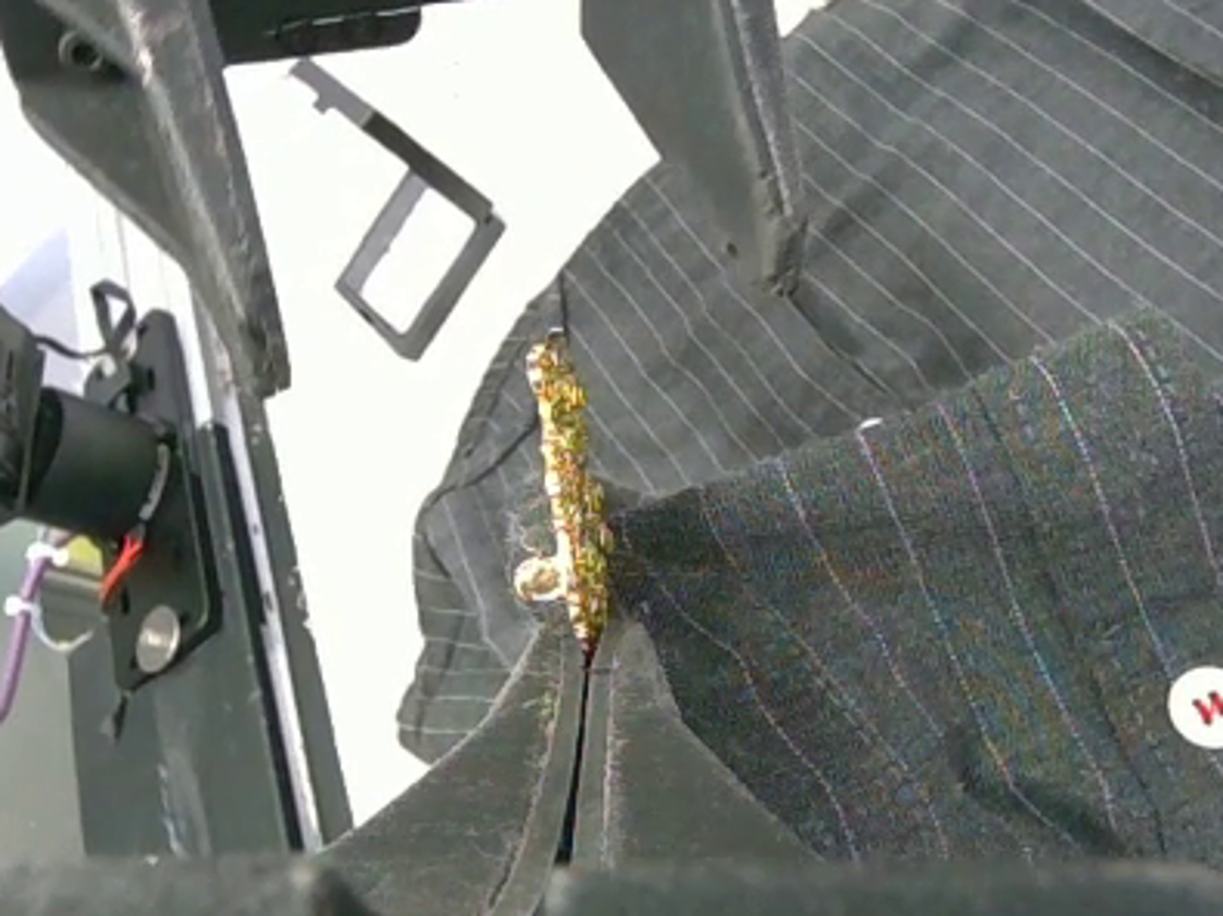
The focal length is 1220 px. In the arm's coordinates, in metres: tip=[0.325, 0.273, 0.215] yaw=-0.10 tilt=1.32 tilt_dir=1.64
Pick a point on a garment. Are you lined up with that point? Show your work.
Garment: at (1212, 116)
Going straight down, the gripper lands at: (818, 732)
Offset right in the image ≈ 0.066 m
Offset up in the image ≈ 0.180 m
Image right, in the arm's axes = (cos(yaw), sin(yaw)) = (cos(-0.10), sin(-0.10)) = (0.995, -0.100)
Image up, in the arm's axes = (-sin(yaw), cos(yaw)) = (0.100, 0.995)
Move = offset right × image right + offset up × image up = 0.066 × (0.995, -0.100) + 0.180 × (0.100, 0.995) = (0.084, 0.172) m
Target = tip + move = (0.325, 0.273) + (0.084, 0.172) = (0.409, 0.445) m
Distance to move = √(0.084² + 0.172²) = 0.191 m
Lined up (within 0.02 m)? 0.191 ≥ 0.02, so no
